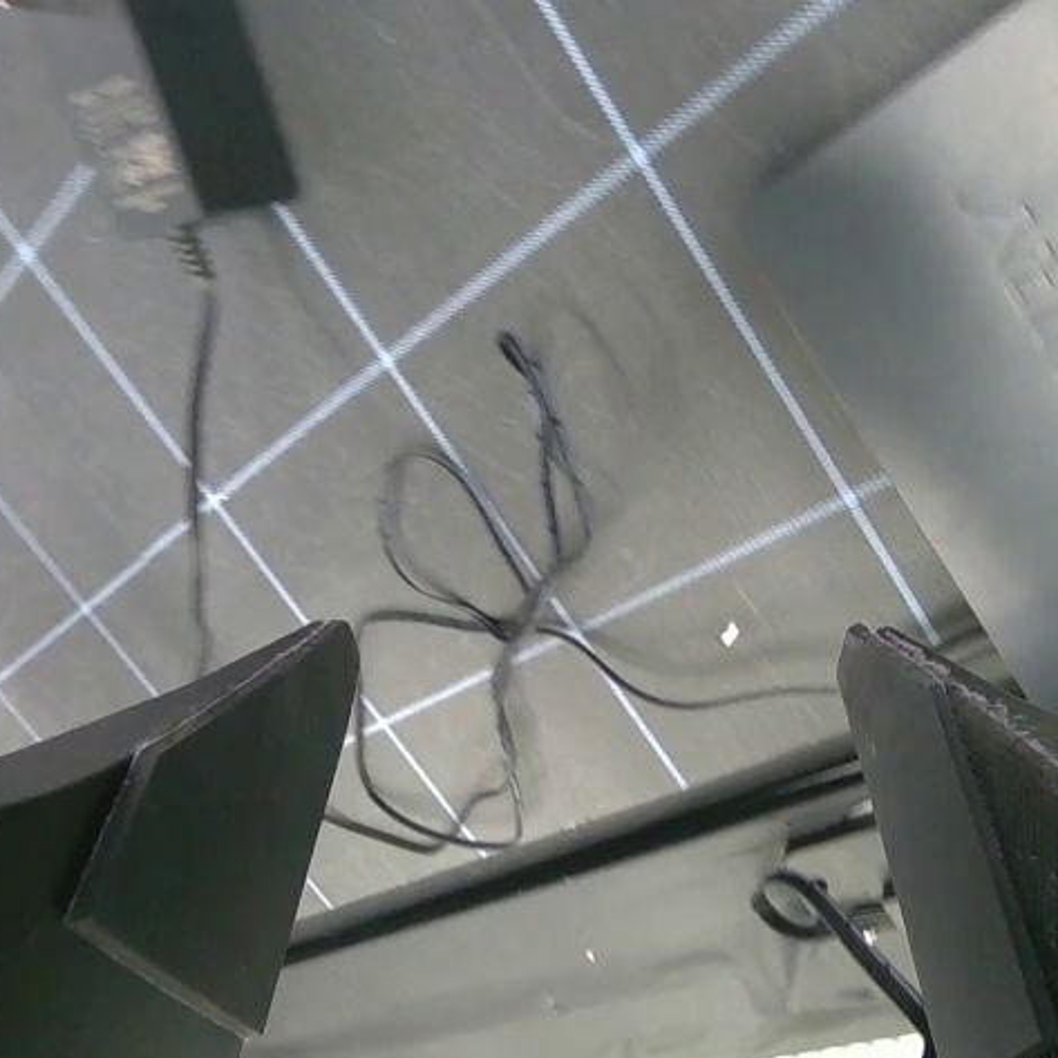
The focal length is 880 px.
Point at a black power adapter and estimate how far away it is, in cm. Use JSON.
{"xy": [155, 77], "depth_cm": 22.0}
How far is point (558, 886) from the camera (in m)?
0.354
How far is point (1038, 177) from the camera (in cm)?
17.8
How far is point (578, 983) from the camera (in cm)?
37.2
